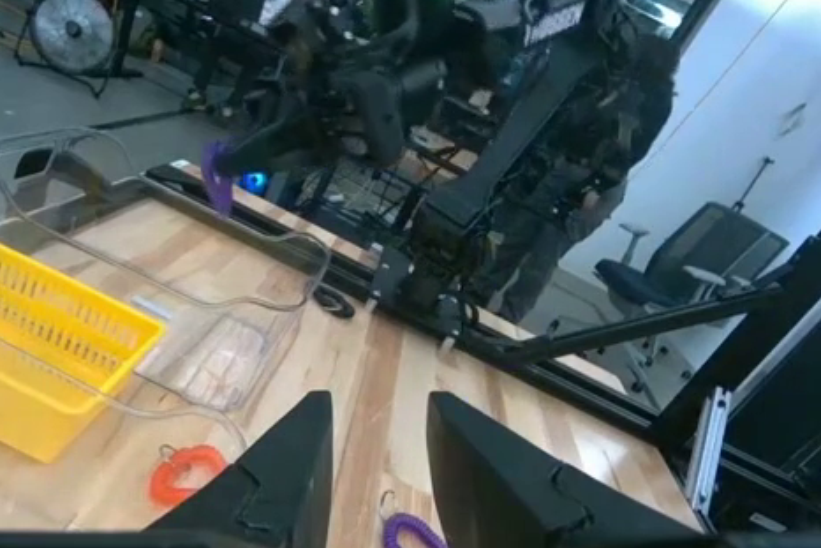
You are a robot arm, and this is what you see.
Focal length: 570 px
Prompt: Suppose the purple keychain near (400, 520) stays put and the red-orange keychain near (199, 455) is blown toward it. Would the red-orange keychain near (199, 455) drift to the right in the photo?
A. yes
B. no
Response: A.

Prompt: If the arm on the image's left takes whichever of the two is further left, which does it take, the purple keychain near (400, 520) or the red-orange keychain near (199, 455)?
A. the red-orange keychain
B. the purple keychain
Response: A.

